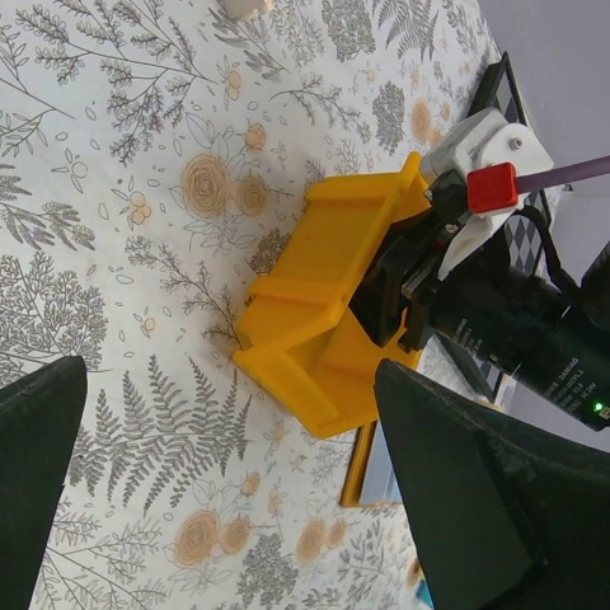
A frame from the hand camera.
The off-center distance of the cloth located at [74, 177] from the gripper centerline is 80 mm to the left.
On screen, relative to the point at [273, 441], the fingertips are higher.
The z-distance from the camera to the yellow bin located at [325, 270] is 318 mm.
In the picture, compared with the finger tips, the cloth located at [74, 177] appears higher.
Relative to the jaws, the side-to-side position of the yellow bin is 59 mm to the right.
